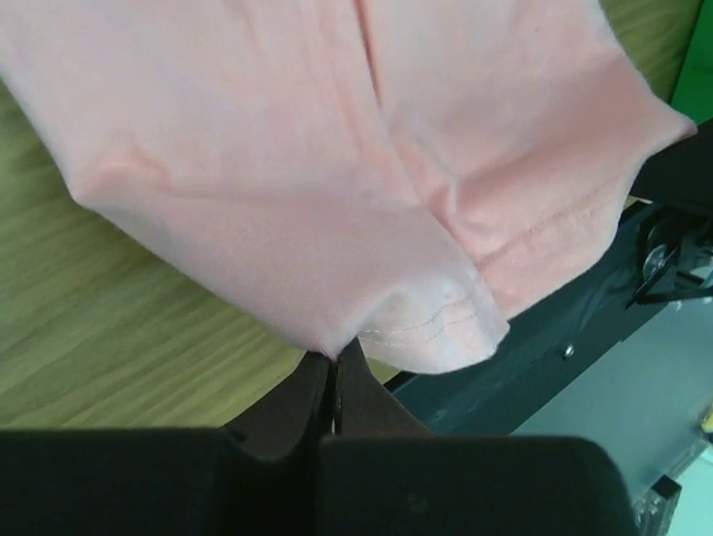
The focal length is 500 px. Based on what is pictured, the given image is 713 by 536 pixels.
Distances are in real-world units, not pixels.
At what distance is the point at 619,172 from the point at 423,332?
9.9 cm

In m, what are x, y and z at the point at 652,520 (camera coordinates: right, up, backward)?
(0.426, -0.362, -0.694)

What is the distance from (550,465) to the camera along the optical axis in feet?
0.10

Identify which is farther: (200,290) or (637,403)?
(637,403)

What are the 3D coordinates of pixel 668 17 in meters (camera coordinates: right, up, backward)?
(0.176, 0.141, -0.280)

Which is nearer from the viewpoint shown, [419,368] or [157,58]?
[157,58]

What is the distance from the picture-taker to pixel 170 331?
0.636ft

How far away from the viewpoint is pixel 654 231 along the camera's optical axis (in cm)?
36.0

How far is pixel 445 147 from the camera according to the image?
0.21 meters

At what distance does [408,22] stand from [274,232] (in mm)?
96

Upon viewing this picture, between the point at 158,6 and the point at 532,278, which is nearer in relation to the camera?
the point at 158,6

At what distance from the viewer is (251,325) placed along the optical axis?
21.3 cm

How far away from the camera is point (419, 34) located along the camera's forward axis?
0.19 meters

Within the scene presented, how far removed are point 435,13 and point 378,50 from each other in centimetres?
2.9

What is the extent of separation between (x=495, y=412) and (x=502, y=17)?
0.26 metres

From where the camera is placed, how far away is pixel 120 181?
0.497ft

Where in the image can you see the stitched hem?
(437, 323)

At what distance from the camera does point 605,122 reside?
0.20 metres
